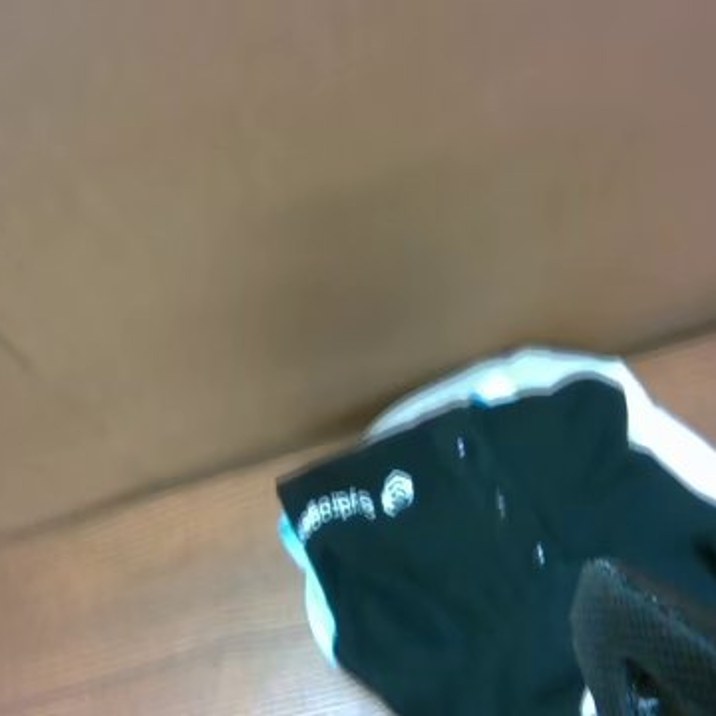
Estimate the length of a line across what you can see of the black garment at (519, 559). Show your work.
Actual size ~ 23.0 cm
Edge pixels: (336, 635), (689, 490)
Size in the image = sqrt((689 - 336)**2 + (635 - 490)**2) = 382 px
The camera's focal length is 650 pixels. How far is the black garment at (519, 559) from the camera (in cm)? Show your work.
Distance from the camera = focal length * actual size / size in the image = 650 * 23.0 / 382 = 39.1 cm
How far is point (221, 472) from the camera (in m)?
0.653
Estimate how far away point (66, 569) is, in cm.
63.5
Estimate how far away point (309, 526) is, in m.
0.420
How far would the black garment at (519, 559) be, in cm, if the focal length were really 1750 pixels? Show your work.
Distance from the camera = focal length * actual size / size in the image = 1750 * 23.0 / 382 = 105.4 cm
